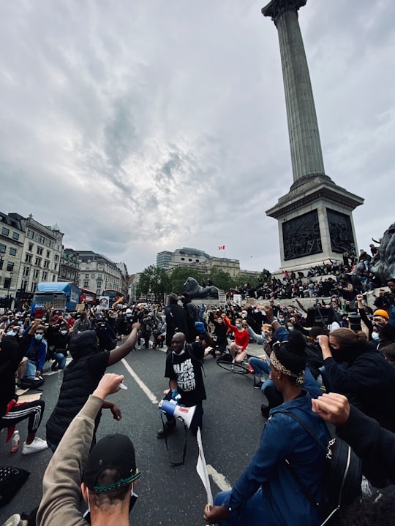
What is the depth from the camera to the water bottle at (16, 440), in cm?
351.0
